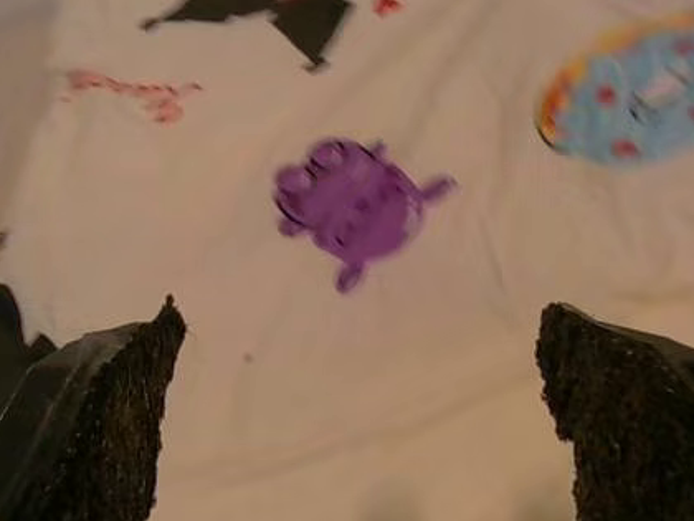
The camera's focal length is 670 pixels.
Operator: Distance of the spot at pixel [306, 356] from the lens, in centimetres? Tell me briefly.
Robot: Depth: 37 centimetres.
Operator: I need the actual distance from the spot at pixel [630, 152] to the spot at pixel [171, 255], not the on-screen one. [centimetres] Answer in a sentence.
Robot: I get 28 centimetres.
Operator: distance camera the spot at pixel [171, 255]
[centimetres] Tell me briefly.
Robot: Roughly 43 centimetres.
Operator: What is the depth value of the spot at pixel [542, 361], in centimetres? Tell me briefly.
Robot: 11 centimetres.
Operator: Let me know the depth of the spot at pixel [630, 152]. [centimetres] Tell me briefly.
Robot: 39 centimetres or so.
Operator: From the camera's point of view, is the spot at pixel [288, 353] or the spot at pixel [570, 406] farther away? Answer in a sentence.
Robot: The spot at pixel [288, 353] is deeper.
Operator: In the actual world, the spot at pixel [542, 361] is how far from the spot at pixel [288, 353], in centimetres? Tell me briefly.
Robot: Close to 27 centimetres.
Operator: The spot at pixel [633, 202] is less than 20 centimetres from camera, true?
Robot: no
